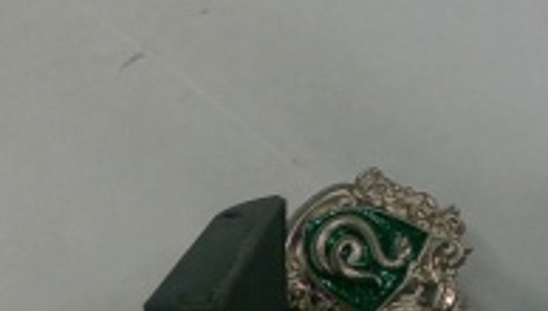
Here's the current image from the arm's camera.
### Camera-to-green enamel snake seen at (371, 264) range? No need to be exact. Say it as you would aloud.
one hundred six millimetres

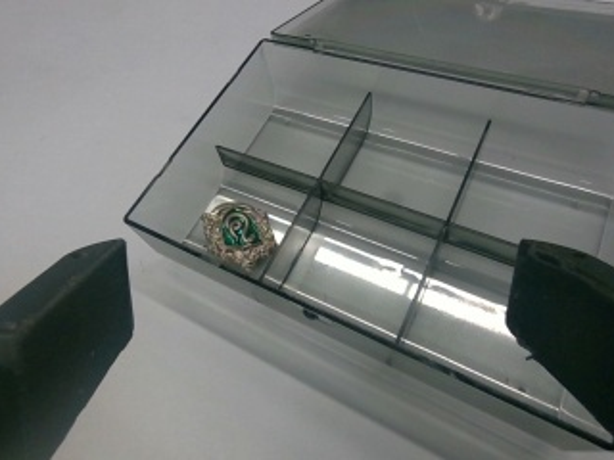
### Camera-to-spot at pixel (430, 79) range? No need to be exact. Say it as you would aloud.
one hundred ninety-eight millimetres

